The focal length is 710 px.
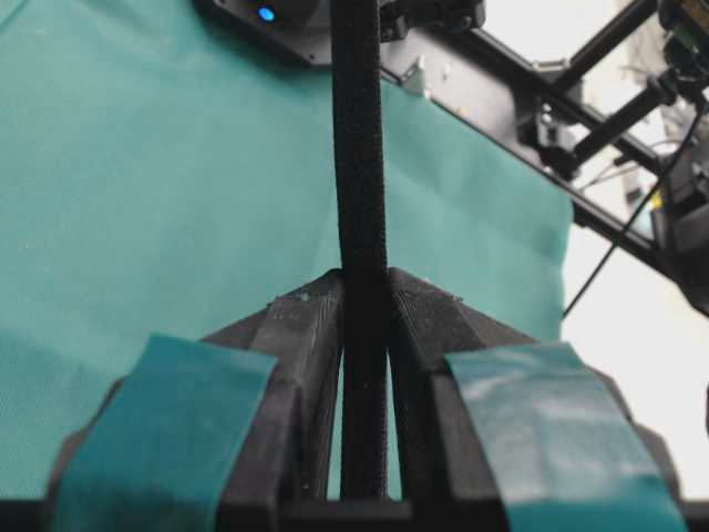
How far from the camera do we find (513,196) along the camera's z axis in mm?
714

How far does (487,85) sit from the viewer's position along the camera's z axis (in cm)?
86.8

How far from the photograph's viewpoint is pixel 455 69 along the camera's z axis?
2.755 feet

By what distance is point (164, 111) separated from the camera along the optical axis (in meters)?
0.497

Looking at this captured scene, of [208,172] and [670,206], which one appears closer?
[208,172]

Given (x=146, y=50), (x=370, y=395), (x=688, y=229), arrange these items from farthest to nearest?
(x=688, y=229), (x=146, y=50), (x=370, y=395)

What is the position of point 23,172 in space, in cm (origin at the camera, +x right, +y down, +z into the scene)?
(-18.4, -5.1, 40.4)

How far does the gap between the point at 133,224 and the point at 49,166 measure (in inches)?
2.31

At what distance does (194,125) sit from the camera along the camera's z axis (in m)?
0.506

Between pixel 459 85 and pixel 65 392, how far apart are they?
61.0 cm

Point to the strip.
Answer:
[360, 166]

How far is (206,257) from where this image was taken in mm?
447

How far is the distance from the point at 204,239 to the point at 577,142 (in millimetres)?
618

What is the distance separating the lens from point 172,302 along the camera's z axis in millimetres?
414

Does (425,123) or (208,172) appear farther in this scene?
(425,123)

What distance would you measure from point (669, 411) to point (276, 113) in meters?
0.666

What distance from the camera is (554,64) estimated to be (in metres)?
0.979

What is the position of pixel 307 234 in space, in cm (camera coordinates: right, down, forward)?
(-2.6, -1.9, 51.1)
